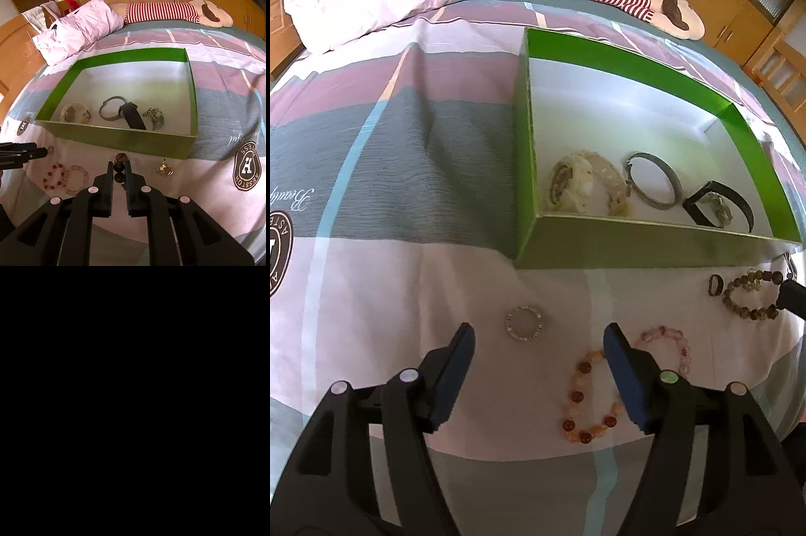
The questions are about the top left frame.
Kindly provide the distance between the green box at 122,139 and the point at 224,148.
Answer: 16.4 centimeters
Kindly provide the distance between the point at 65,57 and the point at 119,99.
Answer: 52.0 centimeters
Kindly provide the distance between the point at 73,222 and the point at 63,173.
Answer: 18.7 centimeters
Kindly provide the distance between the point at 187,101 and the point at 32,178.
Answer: 37.0 centimeters
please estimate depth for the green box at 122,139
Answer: 16.0 centimeters
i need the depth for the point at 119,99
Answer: 26.0 centimeters
